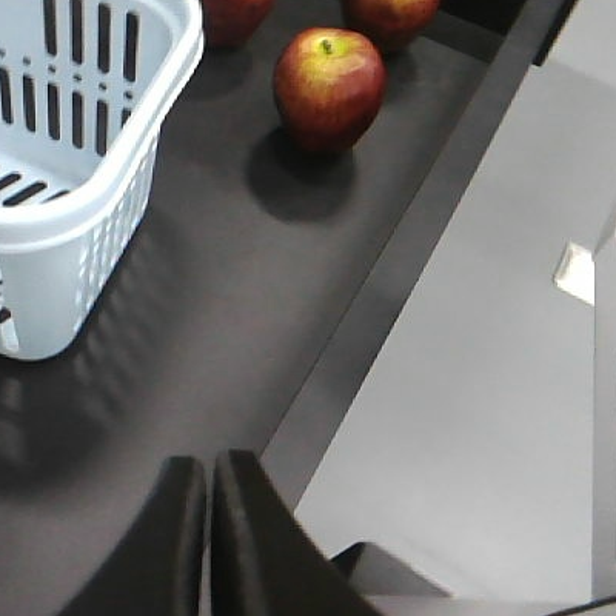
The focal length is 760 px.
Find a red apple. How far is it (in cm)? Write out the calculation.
Position in the image: (390, 10)
Opposite edges: (344, 16), (433, 16)
Apparent size = 433 - 344 = 89 px
True size ~ 6.7 cm
Depth = focal length * true size / apparent size = 760 * 6.7 / 89 = 57.2 cm
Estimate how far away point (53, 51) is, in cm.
45.8
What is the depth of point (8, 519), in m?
0.381
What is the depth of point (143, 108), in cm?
34.2
